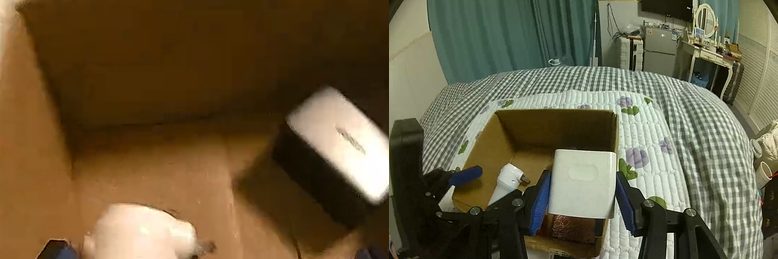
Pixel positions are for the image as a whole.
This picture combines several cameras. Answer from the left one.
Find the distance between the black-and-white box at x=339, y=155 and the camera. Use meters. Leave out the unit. 0.210
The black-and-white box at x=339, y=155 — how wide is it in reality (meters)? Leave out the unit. 0.065
